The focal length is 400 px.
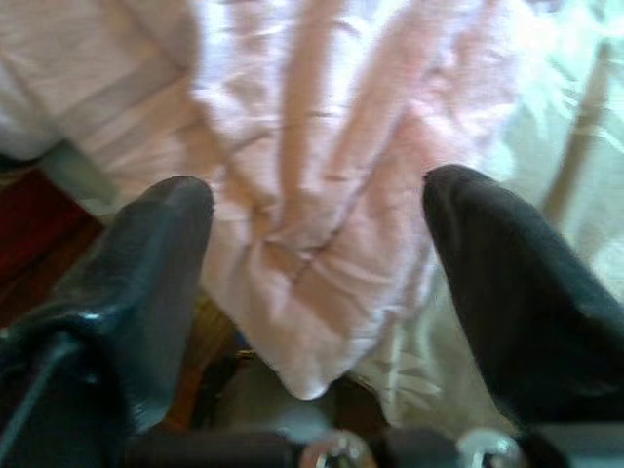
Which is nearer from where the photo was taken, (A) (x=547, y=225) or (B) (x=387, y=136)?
(A) (x=547, y=225)

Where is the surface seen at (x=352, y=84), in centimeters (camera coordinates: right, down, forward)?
(1.5, -4.9, 13.0)

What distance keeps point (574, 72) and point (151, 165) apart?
0.570ft

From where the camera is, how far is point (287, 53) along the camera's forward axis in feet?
0.425

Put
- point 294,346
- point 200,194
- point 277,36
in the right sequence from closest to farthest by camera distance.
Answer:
1. point 200,194
2. point 277,36
3. point 294,346

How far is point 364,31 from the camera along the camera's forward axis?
12.9cm

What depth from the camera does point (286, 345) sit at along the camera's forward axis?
0.502 ft

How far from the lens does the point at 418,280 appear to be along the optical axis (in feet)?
0.456

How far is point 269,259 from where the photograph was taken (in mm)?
144

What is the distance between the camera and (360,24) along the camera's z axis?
12.8cm

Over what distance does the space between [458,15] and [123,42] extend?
0.115 m

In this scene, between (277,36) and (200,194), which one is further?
(277,36)

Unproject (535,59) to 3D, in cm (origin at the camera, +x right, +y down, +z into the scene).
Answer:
(8.5, -6.3, 14.3)

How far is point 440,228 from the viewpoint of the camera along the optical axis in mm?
92

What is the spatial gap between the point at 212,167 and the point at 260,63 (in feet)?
0.130

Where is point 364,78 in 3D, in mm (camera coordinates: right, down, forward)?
(19, -51, 130)

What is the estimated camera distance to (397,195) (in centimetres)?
13.3

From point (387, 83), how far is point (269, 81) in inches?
1.57

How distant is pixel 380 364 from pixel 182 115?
0.128 metres

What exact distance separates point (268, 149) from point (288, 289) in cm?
5.2

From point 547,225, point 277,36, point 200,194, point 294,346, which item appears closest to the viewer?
point 547,225

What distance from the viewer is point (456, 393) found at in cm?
16.8

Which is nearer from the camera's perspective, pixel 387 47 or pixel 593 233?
pixel 387 47
